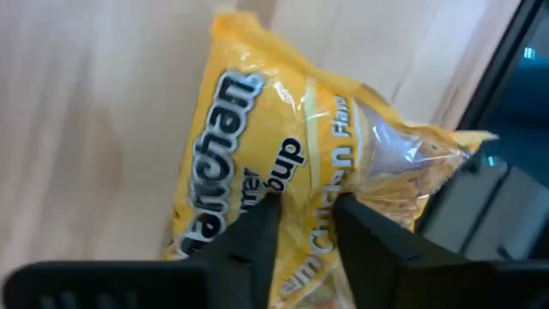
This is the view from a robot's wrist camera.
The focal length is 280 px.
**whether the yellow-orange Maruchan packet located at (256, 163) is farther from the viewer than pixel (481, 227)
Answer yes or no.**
No

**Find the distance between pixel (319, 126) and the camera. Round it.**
8 centimeters

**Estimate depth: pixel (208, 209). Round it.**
9 centimeters

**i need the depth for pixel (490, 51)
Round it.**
11 centimeters

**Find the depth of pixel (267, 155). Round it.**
9 centimeters

